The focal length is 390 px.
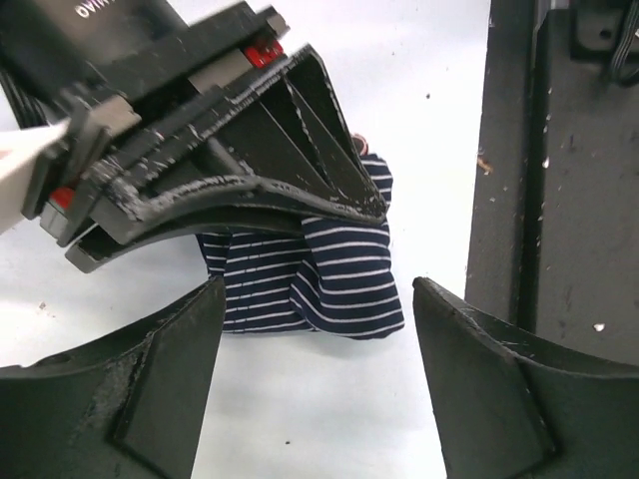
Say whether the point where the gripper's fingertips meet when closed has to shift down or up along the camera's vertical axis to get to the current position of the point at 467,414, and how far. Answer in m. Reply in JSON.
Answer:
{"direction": "down", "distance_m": 0.025}

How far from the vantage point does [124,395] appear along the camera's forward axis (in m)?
0.074

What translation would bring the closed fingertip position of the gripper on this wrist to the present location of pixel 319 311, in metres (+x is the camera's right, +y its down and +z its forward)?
(0.000, 0.014, 0.032)

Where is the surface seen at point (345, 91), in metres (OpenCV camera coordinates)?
(0.014, -0.093, 0.239)

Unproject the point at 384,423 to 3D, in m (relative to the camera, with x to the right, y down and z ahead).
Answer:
(0.032, 0.095, 0.203)

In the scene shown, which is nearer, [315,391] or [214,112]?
[214,112]

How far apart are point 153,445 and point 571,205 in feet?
0.724

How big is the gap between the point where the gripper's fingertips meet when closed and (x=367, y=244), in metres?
0.033

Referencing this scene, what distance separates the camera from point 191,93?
0.119 m

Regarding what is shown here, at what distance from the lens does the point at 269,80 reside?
0.130 metres

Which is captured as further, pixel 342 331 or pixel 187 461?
pixel 342 331

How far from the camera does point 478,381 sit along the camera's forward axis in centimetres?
8.9

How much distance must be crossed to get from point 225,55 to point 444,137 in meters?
0.142

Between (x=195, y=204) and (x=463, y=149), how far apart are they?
0.168 meters

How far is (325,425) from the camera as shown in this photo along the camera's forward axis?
20.6 centimetres

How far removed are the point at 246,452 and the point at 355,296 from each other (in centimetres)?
11.2

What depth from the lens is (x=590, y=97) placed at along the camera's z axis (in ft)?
0.711

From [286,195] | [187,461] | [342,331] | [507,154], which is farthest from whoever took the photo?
[507,154]

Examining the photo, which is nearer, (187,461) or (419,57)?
(187,461)

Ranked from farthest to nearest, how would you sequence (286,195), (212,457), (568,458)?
(212,457)
(286,195)
(568,458)

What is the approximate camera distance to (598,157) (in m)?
0.210

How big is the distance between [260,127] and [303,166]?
0.021 meters

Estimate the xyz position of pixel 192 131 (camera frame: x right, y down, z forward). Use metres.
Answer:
(-0.036, -0.030, 0.106)

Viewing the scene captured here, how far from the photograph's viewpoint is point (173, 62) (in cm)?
10.7

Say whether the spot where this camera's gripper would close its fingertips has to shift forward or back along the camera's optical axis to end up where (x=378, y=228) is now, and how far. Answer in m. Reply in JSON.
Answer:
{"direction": "forward", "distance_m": 0.025}

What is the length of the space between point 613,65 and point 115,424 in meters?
0.276

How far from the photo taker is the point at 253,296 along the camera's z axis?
20.2 centimetres
